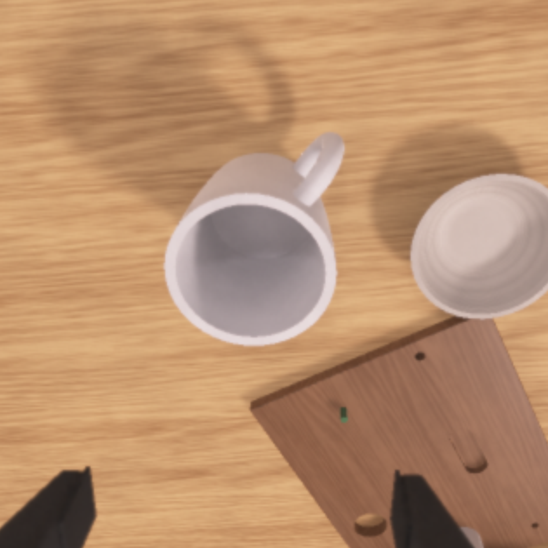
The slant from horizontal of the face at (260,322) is 89°.
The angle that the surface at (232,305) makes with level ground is 88°.
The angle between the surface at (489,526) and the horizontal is 0°.
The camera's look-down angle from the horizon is 62°.
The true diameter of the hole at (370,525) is 1 inch.
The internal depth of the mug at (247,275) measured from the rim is 3 inches.
